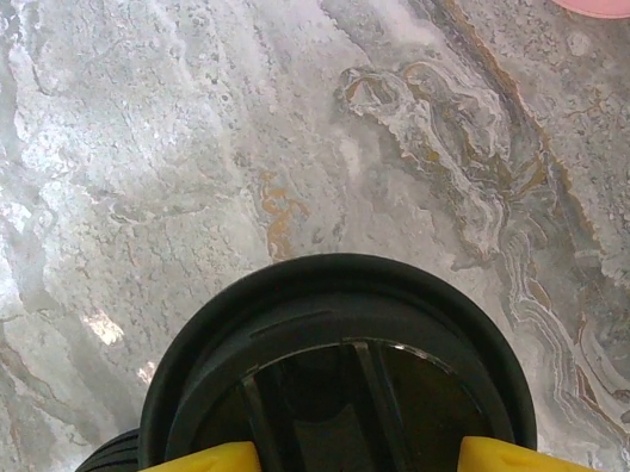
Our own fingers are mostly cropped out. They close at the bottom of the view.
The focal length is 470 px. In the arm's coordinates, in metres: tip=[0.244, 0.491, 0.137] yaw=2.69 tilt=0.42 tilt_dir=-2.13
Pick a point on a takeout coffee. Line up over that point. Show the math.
Takeout coffee: at (328, 358)
Spot straight below the gripper: (358, 462)
Error right in the image ≈ -0.006 m
Error up in the image ≈ 0.022 m
Image right, in the arm's axes = (cos(yaw), sin(yaw)) = (cos(2.69), sin(2.69)) = (-0.900, 0.436)
Image up, in the arm's axes = (-sin(yaw), cos(yaw)) = (-0.436, -0.900)
Move = error right × image right + error up × image up = -0.006 × (-0.900, 0.436) + 0.022 × (-0.436, -0.900) = (-0.004, -0.022) m
New position = tip + move = (0.244, 0.491) + (-0.004, -0.022) = (0.240, 0.469) m
Length of the move = √((-0.004)² + (-0.022)²) = 0.022 m
Lined up to begin with (within 0.02 m)? 0.022 ≥ 0.02, so no
